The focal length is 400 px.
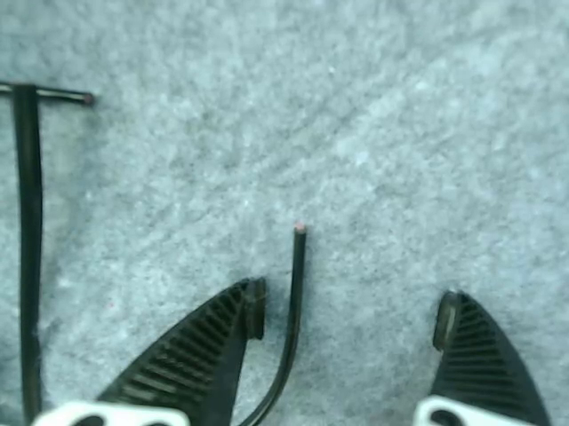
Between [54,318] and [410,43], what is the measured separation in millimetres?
127

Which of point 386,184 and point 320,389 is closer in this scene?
point 386,184

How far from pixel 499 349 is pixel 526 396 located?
0.041 ft

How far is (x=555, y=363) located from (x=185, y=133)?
0.400 ft

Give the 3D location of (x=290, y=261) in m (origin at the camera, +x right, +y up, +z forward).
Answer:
(-0.001, -0.013, 0.111)

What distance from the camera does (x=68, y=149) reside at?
4.22 inches

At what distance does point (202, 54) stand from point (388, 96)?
0.151 feet

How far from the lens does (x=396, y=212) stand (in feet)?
0.344

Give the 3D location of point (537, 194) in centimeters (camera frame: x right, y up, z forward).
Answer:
(6.1, 0.5, 10.0)

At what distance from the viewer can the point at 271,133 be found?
0.101 meters

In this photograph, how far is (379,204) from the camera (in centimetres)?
10.4

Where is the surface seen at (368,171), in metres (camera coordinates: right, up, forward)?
(0.019, 0.011, 0.102)

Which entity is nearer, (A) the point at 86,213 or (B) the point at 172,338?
(B) the point at 172,338

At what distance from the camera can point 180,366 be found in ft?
0.278

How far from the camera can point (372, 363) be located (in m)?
0.120

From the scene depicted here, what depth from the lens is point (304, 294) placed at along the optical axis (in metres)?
0.115

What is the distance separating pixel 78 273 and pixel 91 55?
0.061 metres

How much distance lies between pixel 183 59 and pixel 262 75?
2.0 centimetres

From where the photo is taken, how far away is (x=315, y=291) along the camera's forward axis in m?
0.114

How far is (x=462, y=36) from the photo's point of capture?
91 millimetres
